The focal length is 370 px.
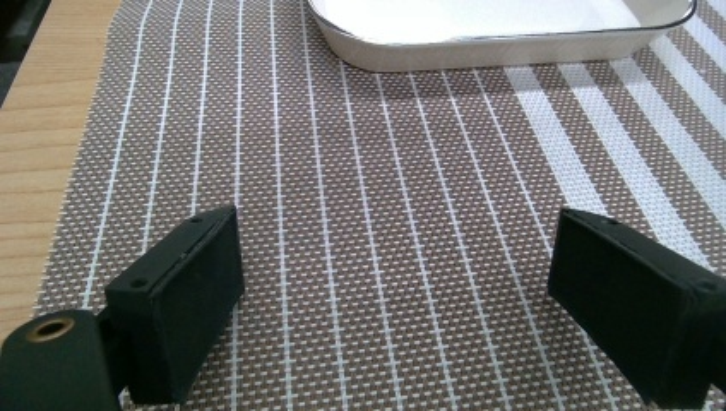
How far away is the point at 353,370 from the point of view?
0.091 meters

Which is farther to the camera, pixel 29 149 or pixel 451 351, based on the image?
pixel 29 149

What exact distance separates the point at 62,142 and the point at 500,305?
5.73 inches

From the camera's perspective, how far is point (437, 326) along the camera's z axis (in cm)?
9.7

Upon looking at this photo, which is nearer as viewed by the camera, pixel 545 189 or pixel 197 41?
pixel 545 189

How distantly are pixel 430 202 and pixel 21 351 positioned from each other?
95 millimetres

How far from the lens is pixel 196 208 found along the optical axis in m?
0.111

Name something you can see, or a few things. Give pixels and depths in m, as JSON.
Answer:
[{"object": "white tray", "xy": [480, 43], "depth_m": 0.127}]

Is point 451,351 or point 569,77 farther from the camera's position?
point 569,77

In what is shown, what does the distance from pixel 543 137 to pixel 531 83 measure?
2.7 centimetres

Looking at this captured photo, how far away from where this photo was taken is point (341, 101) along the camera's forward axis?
13.3 centimetres

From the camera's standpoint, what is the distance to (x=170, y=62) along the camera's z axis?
0.458 feet

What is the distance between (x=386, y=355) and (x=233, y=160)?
0.247 ft

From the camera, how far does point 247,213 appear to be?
0.111 meters

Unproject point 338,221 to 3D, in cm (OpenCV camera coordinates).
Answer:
(-0.7, 0.5, 11.0)

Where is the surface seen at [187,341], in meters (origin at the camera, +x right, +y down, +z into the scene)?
(-0.031, 0.024, 0.066)

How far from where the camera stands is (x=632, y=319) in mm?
67

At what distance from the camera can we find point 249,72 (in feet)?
0.455
